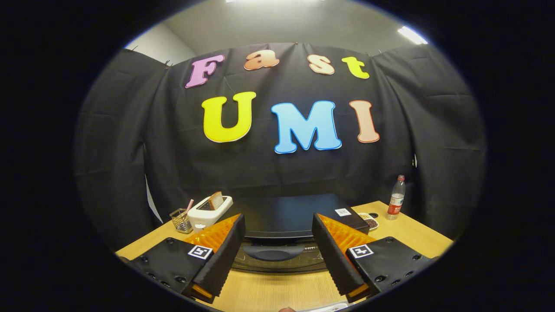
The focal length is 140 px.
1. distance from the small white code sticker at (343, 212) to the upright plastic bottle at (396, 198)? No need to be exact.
It's about 13 inches.
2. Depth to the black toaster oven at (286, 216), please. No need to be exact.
Approximately 12 inches.
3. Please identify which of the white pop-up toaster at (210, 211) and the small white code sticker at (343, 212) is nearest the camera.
The small white code sticker is in front.
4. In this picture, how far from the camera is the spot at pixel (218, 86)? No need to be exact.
Looks like 26 inches.
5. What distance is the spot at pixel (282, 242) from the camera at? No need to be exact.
Estimated at 8 inches.
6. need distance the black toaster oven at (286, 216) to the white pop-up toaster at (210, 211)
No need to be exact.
Looks like 10 inches.
